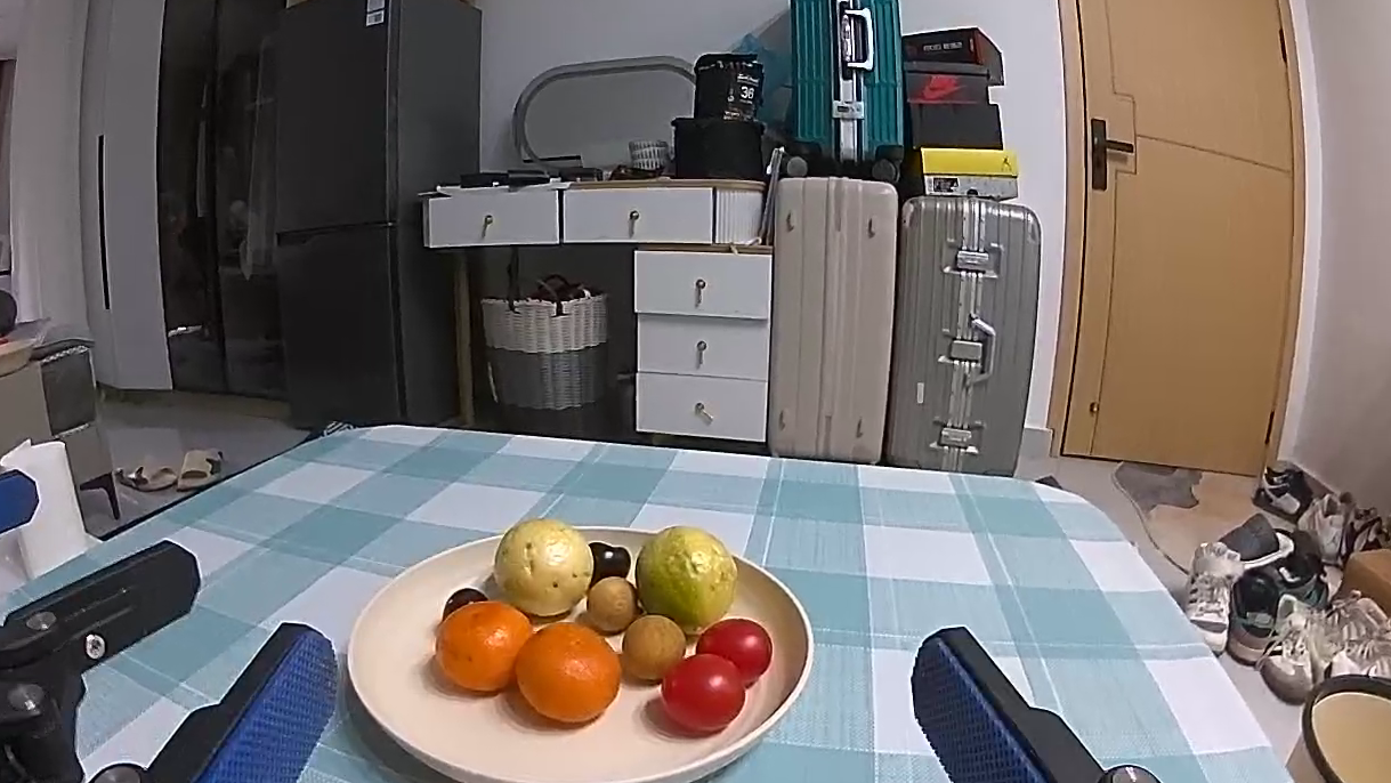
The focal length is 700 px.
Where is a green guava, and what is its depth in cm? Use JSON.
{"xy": [687, 574], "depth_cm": 31.1}
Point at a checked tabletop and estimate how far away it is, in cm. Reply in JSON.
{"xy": [890, 555], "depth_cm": 41.2}
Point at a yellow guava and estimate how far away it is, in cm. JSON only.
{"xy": [544, 563], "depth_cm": 32.4}
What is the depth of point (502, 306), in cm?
204.0
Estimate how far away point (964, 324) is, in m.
1.791
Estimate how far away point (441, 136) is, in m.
2.140
